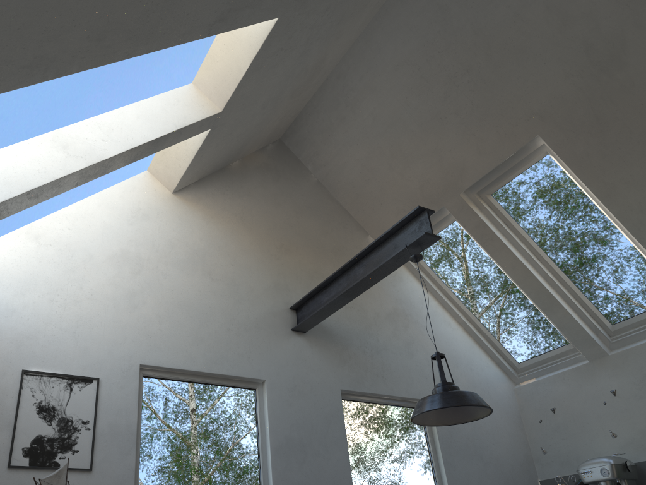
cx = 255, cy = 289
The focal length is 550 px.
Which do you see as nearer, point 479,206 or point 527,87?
point 527,87

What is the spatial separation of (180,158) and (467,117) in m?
2.29

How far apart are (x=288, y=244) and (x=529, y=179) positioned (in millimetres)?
2060

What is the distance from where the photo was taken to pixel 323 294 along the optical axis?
14.1 ft

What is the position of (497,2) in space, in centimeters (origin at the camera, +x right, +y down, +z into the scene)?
(171, -200, 384)

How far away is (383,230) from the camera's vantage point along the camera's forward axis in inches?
213

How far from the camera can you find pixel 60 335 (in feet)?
11.8

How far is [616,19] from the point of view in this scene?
3512 millimetres

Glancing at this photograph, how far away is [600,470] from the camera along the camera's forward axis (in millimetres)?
4282

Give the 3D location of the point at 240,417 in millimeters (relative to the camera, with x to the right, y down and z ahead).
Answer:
(-114, 939, 4068)

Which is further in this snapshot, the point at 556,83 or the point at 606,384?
the point at 606,384

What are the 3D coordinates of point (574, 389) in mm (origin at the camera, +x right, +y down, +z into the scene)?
(2873, 898, 4977)

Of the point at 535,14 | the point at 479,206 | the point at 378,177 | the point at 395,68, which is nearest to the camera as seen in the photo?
the point at 535,14

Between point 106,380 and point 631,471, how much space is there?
157 inches

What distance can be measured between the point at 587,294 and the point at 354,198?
2.20 m

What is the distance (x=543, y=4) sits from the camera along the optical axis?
369cm

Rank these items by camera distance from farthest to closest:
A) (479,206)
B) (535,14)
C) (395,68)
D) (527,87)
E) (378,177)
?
1. (378,177)
2. (479,206)
3. (395,68)
4. (527,87)
5. (535,14)

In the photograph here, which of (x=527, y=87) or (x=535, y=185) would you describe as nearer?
(x=527, y=87)

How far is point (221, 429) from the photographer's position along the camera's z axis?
3954mm

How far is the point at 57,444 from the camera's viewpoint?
3.30m

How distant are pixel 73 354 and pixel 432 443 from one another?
3095mm

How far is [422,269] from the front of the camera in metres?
5.57

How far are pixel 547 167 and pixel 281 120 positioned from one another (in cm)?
225
